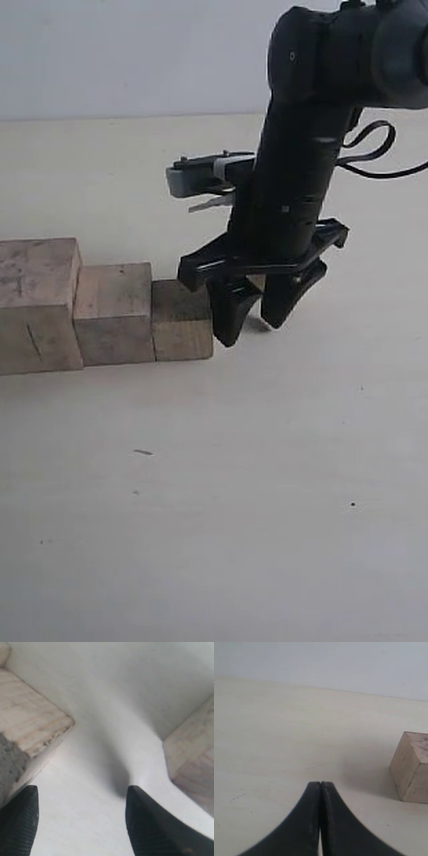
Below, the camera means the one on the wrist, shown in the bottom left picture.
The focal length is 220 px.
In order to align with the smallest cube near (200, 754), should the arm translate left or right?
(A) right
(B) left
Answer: (A) right
